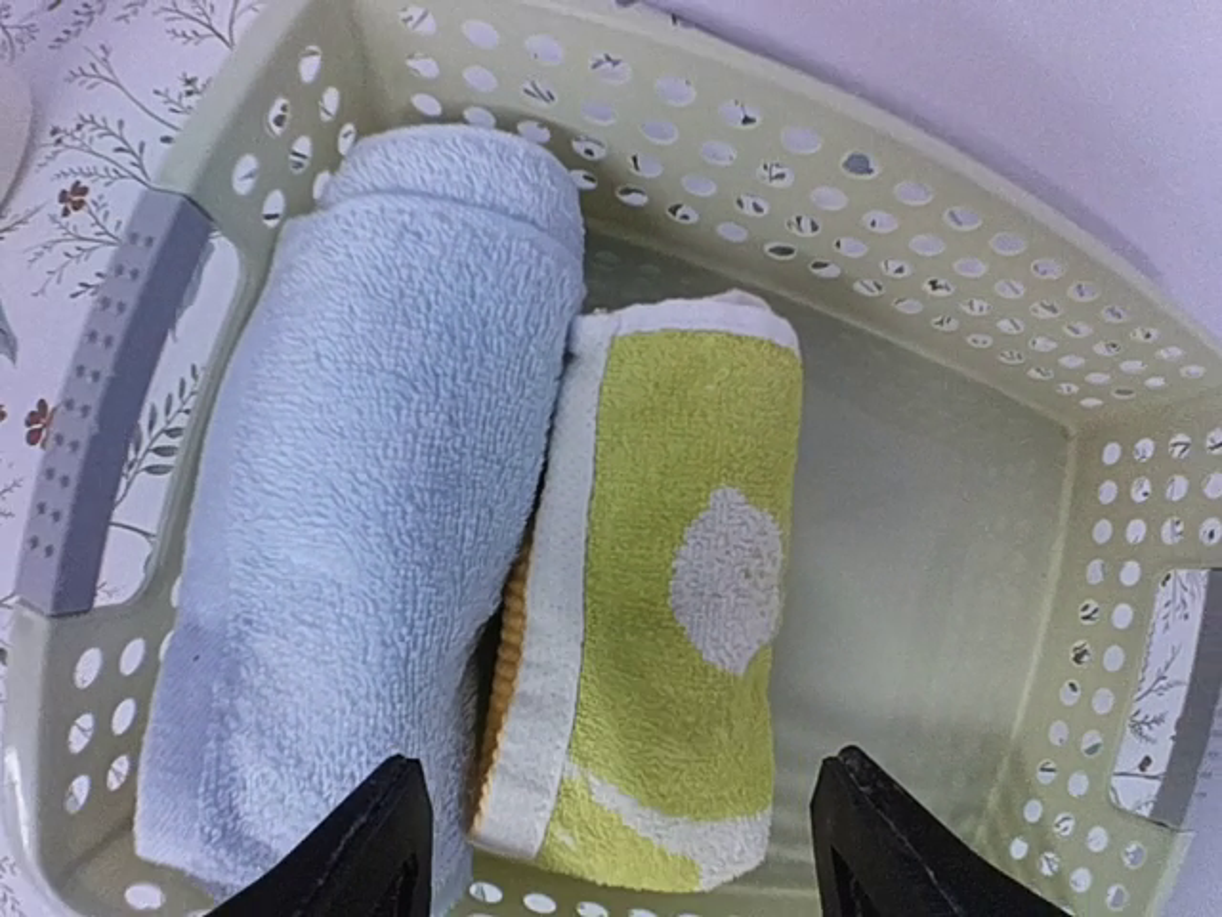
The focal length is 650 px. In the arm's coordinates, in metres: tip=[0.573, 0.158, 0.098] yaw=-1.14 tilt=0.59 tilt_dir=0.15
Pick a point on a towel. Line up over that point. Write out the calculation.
Towel: at (625, 755)
Spot straight below the gripper: (595, 734)
Error right in the image ≈ 0.006 m
Error up in the image ≈ -0.005 m
Image right, in the arm's axes = (cos(yaw), sin(yaw)) = (cos(-1.14), sin(-1.14)) = (0.418, -0.909)
Image up, in the arm's axes = (-sin(yaw), cos(yaw)) = (0.909, 0.418)
Move = error right * image right + error up * image up = 0.006 * (0.418, -0.909) + (-0.005) * (0.909, 0.418) = (-0.002, -0.008) m
Goal = tip + move = (0.573, 0.158) + (-0.002, -0.008) = (0.571, 0.150) m
Length of the move = sqrt((-0.002)^2 + (-0.008)^2) = 0.008 m
Lined up before the move (within 0.02 m)? 0.008 < 0.02, so yes
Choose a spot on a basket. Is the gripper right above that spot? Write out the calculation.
Basket: at (1012, 396)
Spot straight below the gripper: (595, 734)
Error right in the image ≈ 0.164 m
Error up in the image ≈ 0.083 m
Image right, in the arm's axes = (cos(yaw), sin(yaw)) = (cos(-1.14), sin(-1.14)) = (0.418, -0.909)
Image up, in the arm's axes = (-sin(yaw), cos(yaw)) = (0.909, 0.418)
Move = error right * image right + error up * image up = 0.164 * (0.418, -0.909) + 0.083 * (0.909, 0.418) = (0.144, -0.114) m
Goal = tip + move = (0.573, 0.158) + (0.144, -0.114) = (0.717, 0.044) m
Length of the move = sqrt(0.144^2 + (-0.114)^2) = 0.184 m
Lined up (within 0.02 m)? 0.184 >= 0.02, so no
